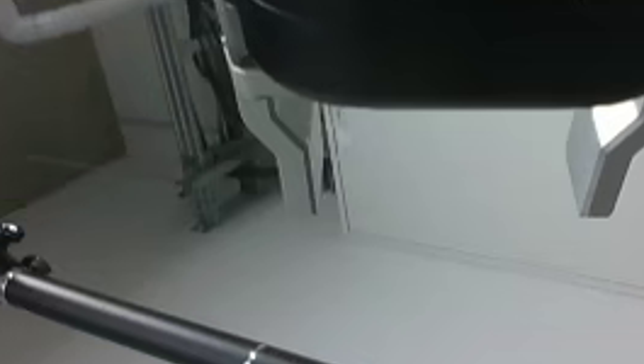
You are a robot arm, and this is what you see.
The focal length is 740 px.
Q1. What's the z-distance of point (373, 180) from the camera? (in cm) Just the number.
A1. 179

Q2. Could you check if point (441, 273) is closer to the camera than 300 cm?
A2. yes

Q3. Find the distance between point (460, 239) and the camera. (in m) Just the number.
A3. 1.71

